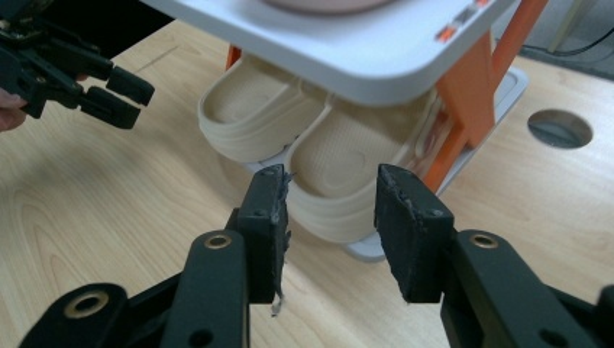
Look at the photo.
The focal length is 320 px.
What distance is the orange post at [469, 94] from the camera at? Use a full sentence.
In this image, the depth of the orange post at [469, 94] is roughly 0.172 m.
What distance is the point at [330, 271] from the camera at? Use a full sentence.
In this image, the depth of the point at [330, 271] is roughly 0.243 m.
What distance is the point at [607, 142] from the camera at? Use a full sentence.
In this image, the depth of the point at [607, 142] is roughly 0.271 m.
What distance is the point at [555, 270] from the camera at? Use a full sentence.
In this image, the depth of the point at [555, 270] is roughly 0.220 m.
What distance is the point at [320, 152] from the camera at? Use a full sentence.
In this image, the depth of the point at [320, 152] is roughly 0.251 m.
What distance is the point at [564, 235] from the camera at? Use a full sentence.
In this image, the depth of the point at [564, 235] is roughly 0.232 m.
